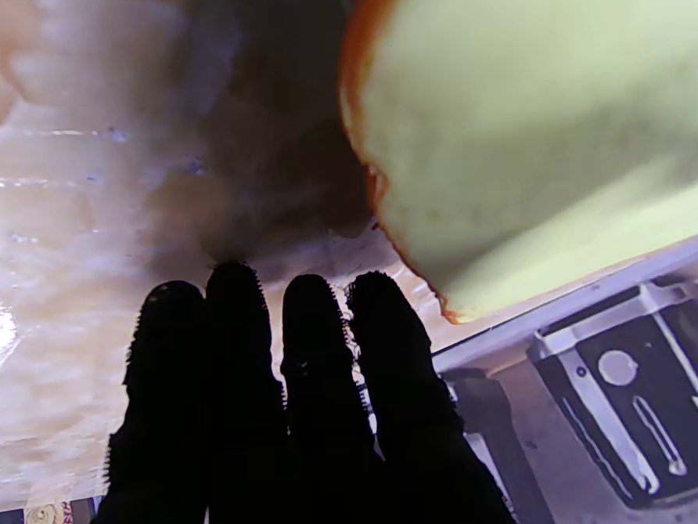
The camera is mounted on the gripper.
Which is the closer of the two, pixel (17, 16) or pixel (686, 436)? pixel (17, 16)
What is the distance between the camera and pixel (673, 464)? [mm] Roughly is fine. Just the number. 221
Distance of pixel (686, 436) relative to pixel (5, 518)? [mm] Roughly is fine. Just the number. 552
